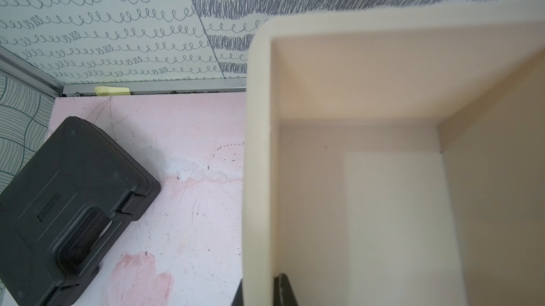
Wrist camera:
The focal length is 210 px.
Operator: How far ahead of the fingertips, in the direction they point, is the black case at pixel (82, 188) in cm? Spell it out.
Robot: Twenty centimetres.
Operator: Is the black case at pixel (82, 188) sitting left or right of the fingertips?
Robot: Left.
